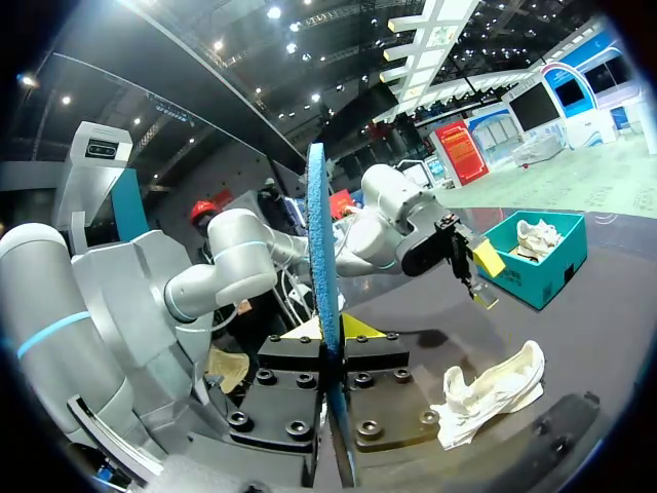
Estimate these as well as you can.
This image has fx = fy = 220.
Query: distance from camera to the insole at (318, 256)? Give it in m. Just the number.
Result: 0.09
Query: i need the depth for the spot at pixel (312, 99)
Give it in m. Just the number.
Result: 6.36
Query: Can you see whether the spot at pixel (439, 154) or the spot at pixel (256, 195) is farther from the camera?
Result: spot at pixel (439, 154)
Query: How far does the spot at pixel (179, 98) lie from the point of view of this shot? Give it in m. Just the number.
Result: 3.71
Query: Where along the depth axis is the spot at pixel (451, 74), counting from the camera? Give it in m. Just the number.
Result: 6.01
